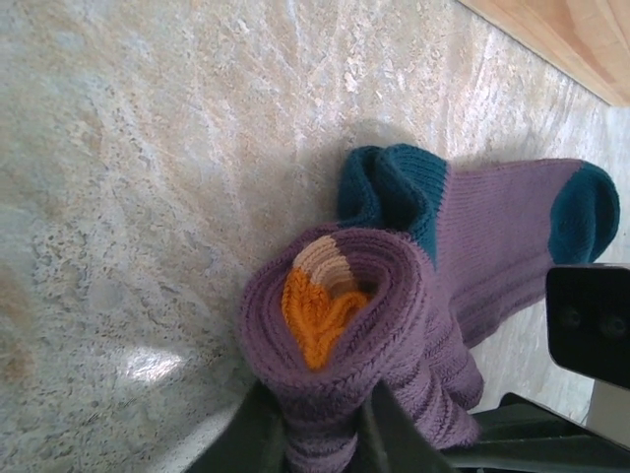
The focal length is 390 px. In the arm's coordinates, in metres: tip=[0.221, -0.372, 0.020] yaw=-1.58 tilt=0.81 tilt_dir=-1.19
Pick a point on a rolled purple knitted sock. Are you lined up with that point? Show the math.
Rolled purple knitted sock: pixel (399, 320)
Spot straight below the gripper: (283, 351)
Gap right in the picture ≈ 0.000 m
Gap up in the picture ≈ 0.021 m
Picture right, in the arm's axes = (cos(yaw), sin(yaw)) = (cos(-1.58), sin(-1.58)) = (-0.009, -1.000)
Picture up, in the arm's axes = (-sin(yaw), cos(yaw)) = (1.000, -0.009)
Move = gap right × picture right + gap up × picture up = 0.000 × (-0.009, -1.000) + 0.021 × (1.000, -0.009) = (0.021, 0.000) m
Goal = tip + move = (0.221, -0.372) + (0.021, 0.000) = (0.242, -0.372) m
Length of the move = √(0.021² + 0.000²) = 0.021 m
Lined up (within 0.02 m)? 0.021 ≥ 0.02, so no
